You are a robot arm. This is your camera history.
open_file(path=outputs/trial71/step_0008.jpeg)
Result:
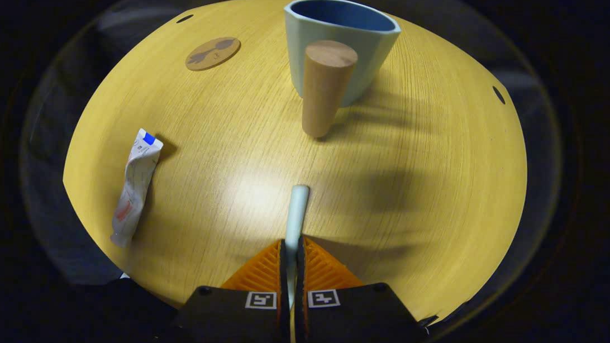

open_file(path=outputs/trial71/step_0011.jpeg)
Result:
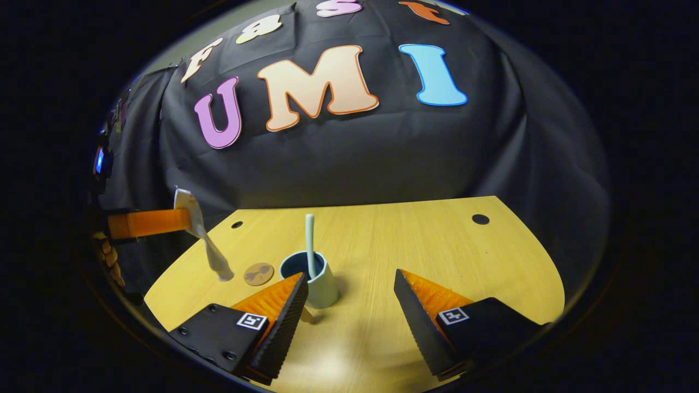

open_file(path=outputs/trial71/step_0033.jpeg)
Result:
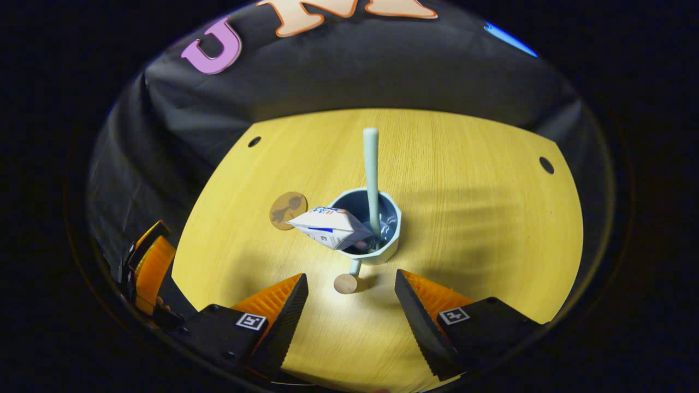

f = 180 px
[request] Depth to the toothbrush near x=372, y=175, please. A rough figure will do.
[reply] ~161 millimeters
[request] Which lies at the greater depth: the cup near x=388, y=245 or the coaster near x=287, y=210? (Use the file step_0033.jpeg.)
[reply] the coaster
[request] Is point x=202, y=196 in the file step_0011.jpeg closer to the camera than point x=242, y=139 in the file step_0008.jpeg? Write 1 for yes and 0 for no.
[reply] 0
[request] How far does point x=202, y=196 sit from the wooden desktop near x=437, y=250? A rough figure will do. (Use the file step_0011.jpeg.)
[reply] ~882 millimeters
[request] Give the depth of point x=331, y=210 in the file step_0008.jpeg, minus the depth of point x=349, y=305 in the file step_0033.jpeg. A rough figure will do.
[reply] -64 millimeters
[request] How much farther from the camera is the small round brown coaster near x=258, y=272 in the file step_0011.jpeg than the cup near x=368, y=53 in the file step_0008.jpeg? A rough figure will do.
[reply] 258 millimeters
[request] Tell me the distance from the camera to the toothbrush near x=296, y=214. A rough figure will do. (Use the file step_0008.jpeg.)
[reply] ~138 millimeters
